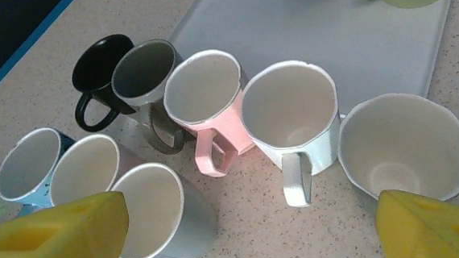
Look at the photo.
If the pink handle seen at (206, 135) slides left in the image, does the sideways gap between it and the light blue mug seen at (23, 178) get smaller? Answer: yes
If things can only be pushed rightward in the camera's view, which of the light blue mug seen at (23, 178) or the pink handle seen at (206, 135) should be pushed to widen the gap between them? Answer: the pink handle
Which half of the picture would contain the part of the white tray seen at (378, 47), left or right, after a flip that keeps the top and bottom edges where they are? Answer: left
